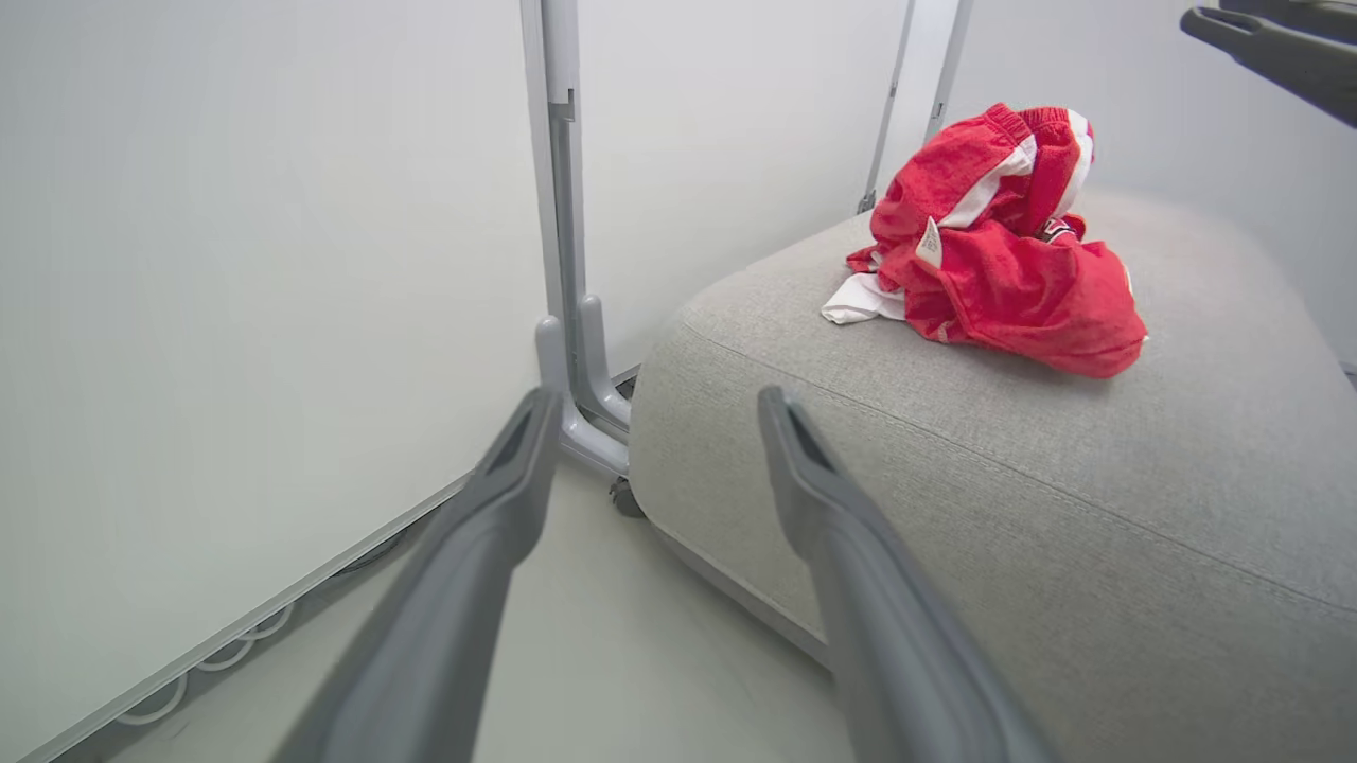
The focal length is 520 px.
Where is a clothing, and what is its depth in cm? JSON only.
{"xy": [991, 268], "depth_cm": 34.5}
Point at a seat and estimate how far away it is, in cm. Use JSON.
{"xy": [1118, 510], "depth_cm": 28.4}
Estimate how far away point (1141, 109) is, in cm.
100.2
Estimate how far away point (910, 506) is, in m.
0.342
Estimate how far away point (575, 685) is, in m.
0.519
